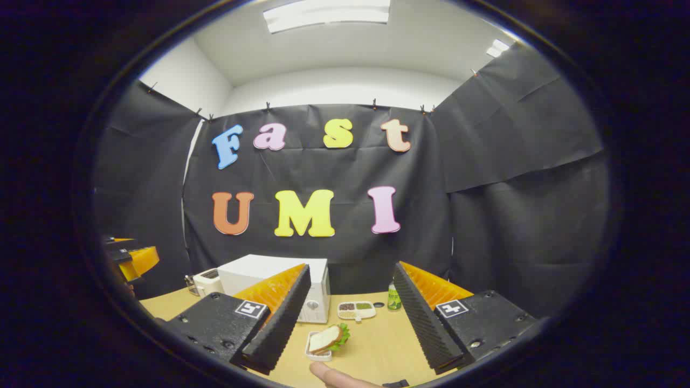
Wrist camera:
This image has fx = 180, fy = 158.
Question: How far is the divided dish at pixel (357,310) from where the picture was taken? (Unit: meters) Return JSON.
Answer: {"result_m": 0.596}

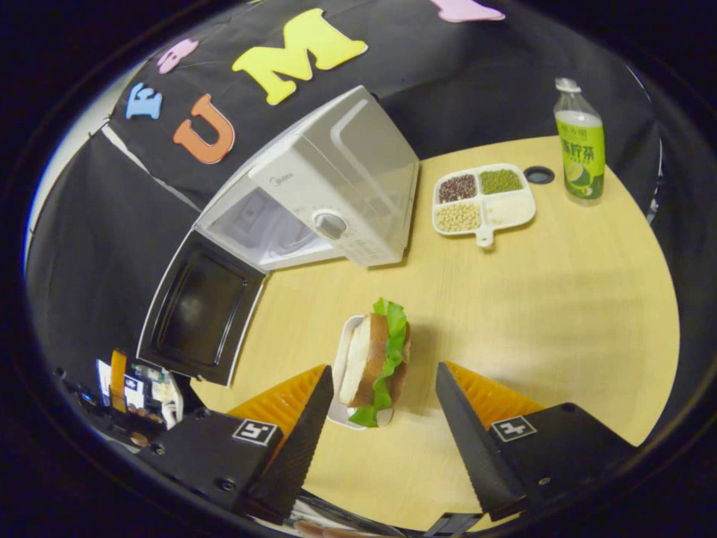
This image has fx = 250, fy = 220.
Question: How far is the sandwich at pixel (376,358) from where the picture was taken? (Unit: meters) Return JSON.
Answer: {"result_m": 0.160}

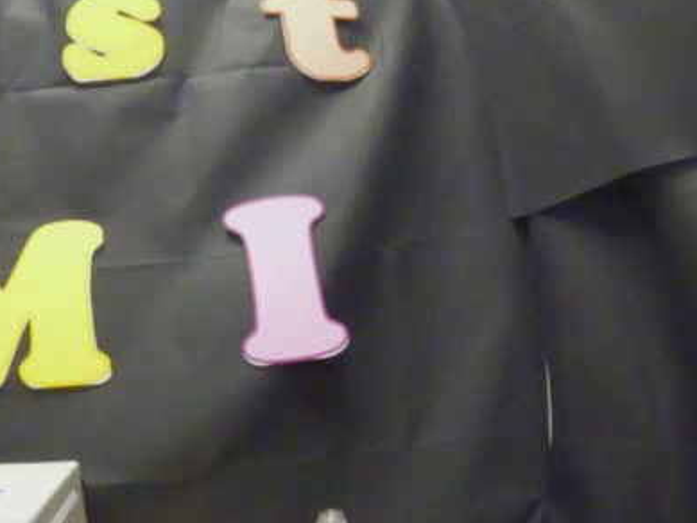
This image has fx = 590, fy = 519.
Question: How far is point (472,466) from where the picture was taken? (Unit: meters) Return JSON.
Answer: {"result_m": 0.880}

